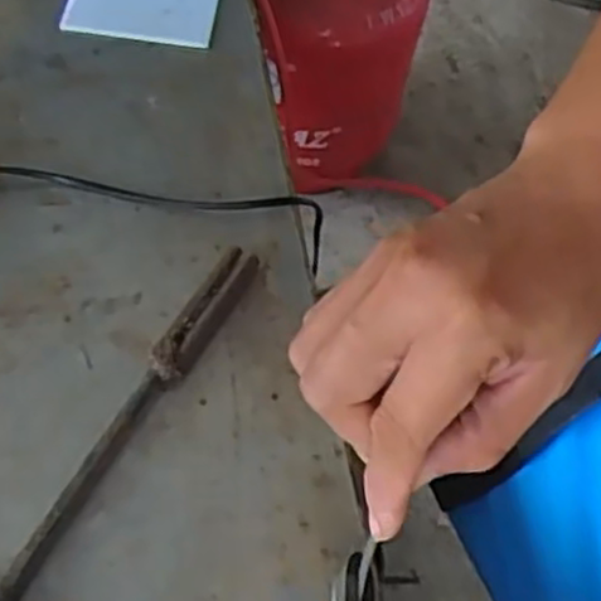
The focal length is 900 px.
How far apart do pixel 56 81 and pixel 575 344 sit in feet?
1.312

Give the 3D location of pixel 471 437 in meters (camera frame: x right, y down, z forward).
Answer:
(0.060, 0.047, 0.320)

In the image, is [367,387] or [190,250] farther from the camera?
[190,250]

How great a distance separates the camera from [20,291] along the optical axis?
0.502m

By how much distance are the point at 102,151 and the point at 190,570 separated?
254 mm

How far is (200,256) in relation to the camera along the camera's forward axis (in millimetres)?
522

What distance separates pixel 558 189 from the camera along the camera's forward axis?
318mm

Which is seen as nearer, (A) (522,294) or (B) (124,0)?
(A) (522,294)

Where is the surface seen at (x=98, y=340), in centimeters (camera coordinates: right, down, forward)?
(-10.9, 2.1, 49.2)

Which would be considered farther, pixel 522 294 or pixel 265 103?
pixel 265 103

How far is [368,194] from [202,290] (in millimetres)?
1009

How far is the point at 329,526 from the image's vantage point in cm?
45.2

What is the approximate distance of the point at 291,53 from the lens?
114.0 cm

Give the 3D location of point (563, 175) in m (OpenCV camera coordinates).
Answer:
(0.095, -0.045, 0.321)

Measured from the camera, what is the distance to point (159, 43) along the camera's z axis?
1.958ft

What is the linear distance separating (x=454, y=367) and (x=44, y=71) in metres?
0.399

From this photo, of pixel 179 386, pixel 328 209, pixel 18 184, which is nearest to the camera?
pixel 179 386

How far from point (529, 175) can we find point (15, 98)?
365 millimetres

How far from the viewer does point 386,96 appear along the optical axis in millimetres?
1286

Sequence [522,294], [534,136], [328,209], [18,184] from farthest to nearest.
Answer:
[328,209] → [18,184] → [534,136] → [522,294]

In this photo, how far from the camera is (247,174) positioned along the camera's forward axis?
21.76 inches

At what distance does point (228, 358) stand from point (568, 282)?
0.767 ft

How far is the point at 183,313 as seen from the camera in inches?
19.37
